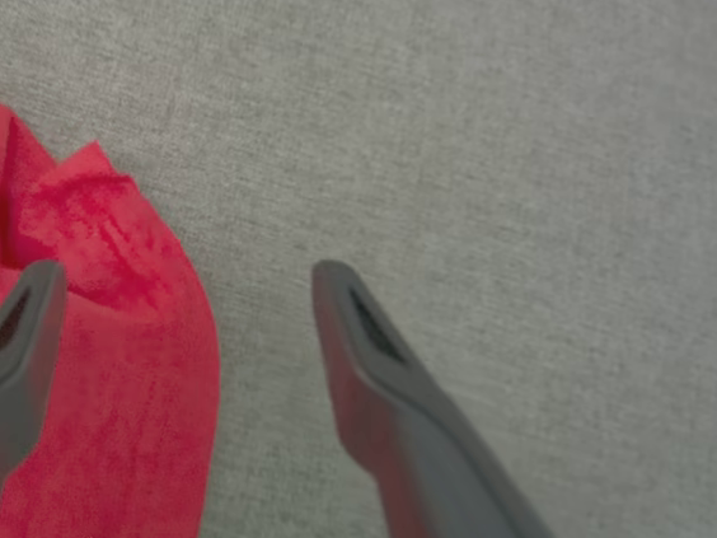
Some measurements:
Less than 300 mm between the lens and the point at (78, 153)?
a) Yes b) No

a)

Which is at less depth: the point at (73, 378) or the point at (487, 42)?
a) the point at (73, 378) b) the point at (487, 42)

a)

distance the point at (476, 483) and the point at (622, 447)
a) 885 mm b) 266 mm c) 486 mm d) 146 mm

d)

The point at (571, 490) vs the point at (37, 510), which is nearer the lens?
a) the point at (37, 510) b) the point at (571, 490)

a)

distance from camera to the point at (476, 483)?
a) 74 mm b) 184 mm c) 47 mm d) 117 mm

a)

